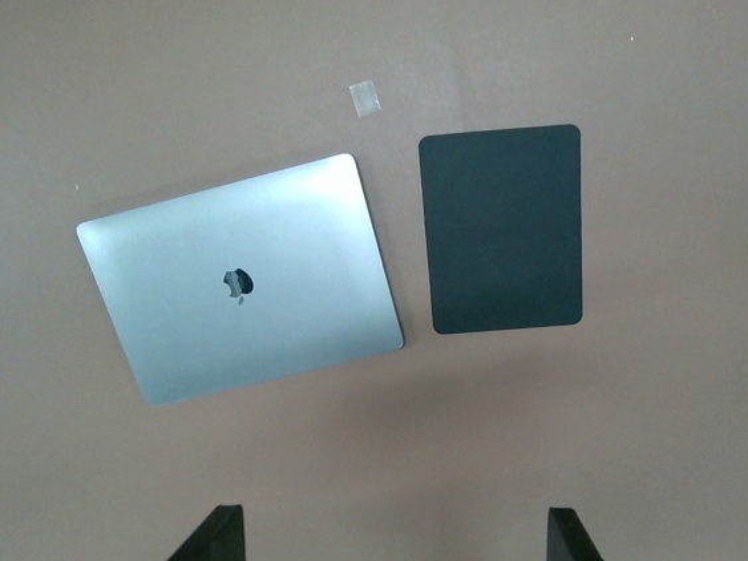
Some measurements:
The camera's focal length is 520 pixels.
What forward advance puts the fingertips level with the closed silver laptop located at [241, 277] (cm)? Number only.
38.6

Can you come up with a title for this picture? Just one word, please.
Laptop

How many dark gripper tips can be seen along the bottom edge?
There are two dark gripper tips at the bottom.

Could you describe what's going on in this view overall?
A closed silver laptop with an apple logo lies at an angle on a plain brownish surface, with a dark rounded rectangular mat to its right. A small pale, shiny square sits above them, and dark gripper tips poke in at the bottom edge.

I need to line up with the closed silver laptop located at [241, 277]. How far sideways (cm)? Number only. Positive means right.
-18.9

